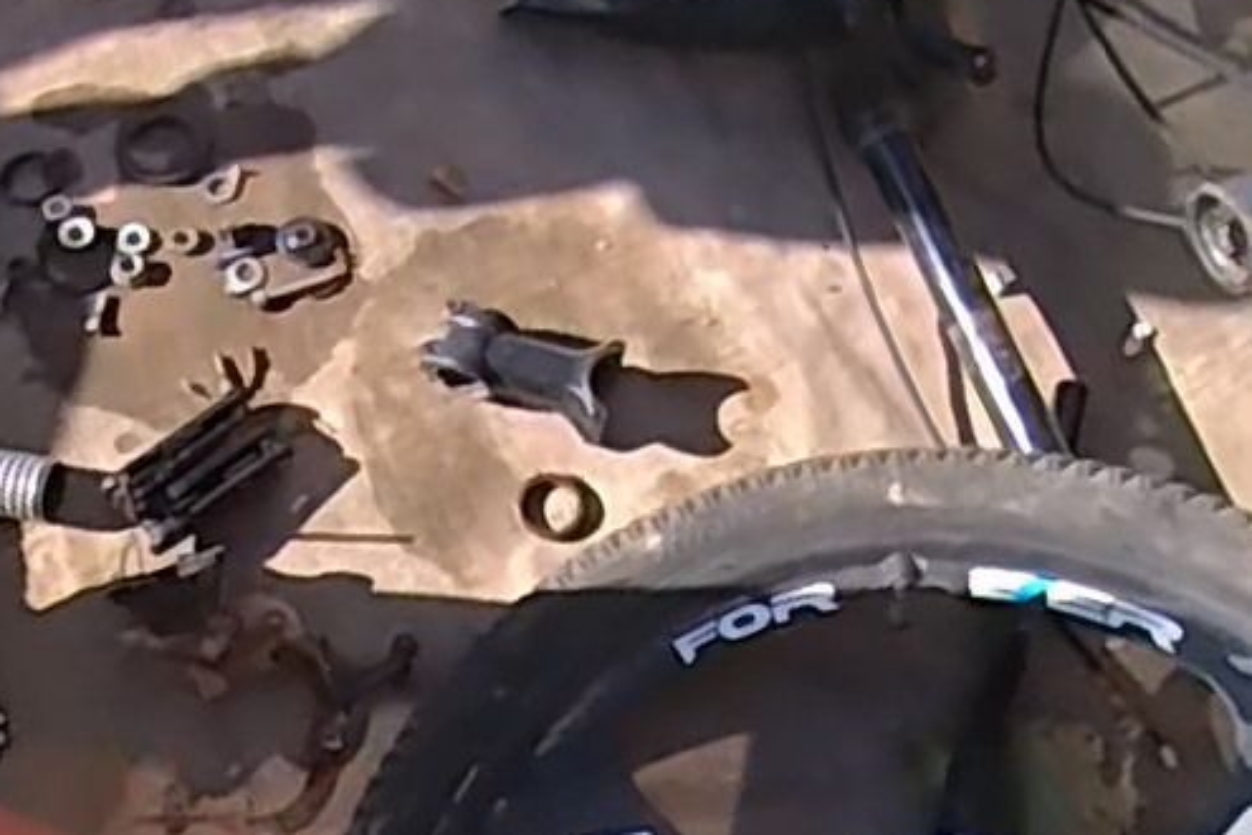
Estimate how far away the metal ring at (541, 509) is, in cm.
77.9
